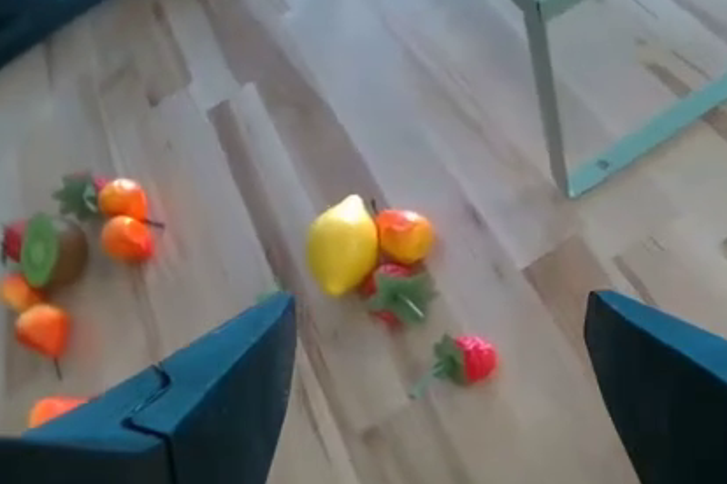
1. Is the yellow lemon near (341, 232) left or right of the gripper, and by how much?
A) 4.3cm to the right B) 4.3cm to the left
B)
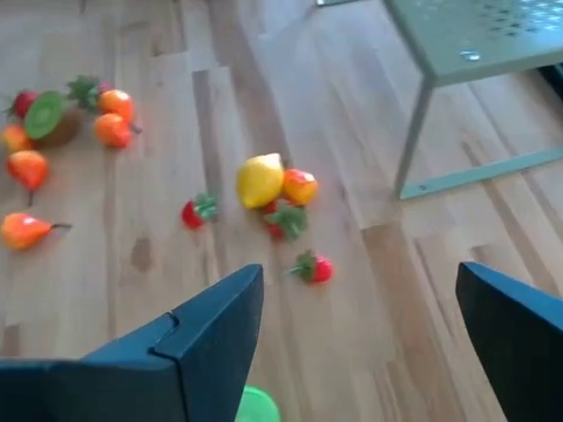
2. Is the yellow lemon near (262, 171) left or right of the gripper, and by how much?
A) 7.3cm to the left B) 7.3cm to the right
A)
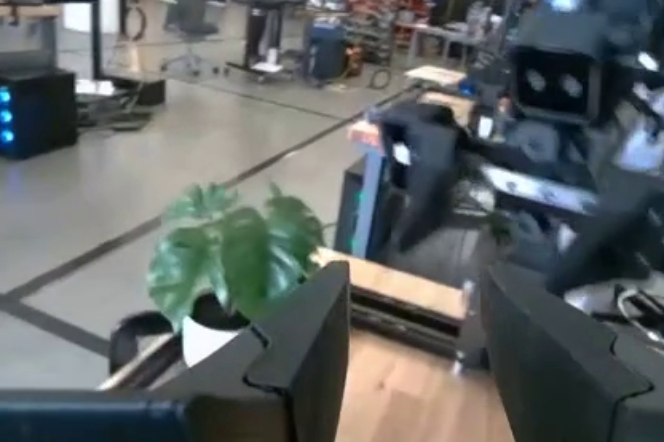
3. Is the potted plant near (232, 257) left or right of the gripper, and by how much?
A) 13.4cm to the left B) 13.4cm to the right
A)
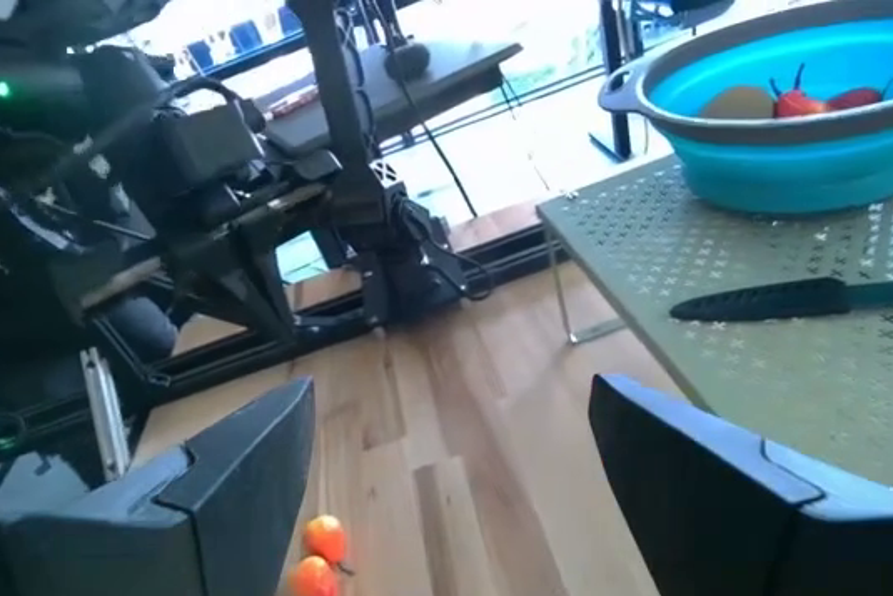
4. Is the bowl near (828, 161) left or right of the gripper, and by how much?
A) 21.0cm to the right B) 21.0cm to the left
A)
